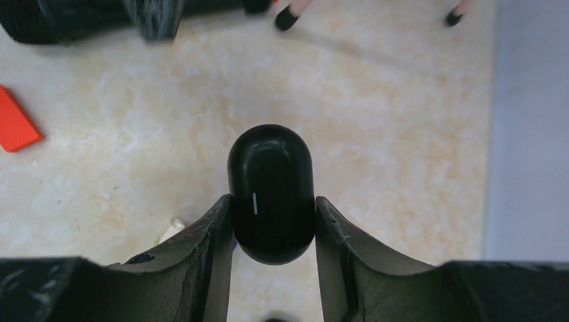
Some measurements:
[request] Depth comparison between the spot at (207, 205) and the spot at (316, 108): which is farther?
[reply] Between the spot at (207, 205) and the spot at (316, 108), the greater distance from the camera belongs to the spot at (316, 108).
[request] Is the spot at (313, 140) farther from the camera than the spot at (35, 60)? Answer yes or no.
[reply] yes
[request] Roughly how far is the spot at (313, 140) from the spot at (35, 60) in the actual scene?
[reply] The real-world distance between the spot at (313, 140) and the spot at (35, 60) is approximately 10.9 in.
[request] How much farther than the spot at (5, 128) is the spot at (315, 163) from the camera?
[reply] Along the optical axis, the spot at (315, 163) is offset behind the spot at (5, 128) by 4.7 in.
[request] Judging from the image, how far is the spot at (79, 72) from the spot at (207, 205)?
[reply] The Euclidean distance from the spot at (79, 72) to the spot at (207, 205) measures 6.7 in.
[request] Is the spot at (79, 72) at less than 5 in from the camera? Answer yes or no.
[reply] no
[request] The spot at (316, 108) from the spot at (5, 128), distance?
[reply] The spot at (5, 128) lies at a distance from the spot at (316, 108) of about 11.5 in.
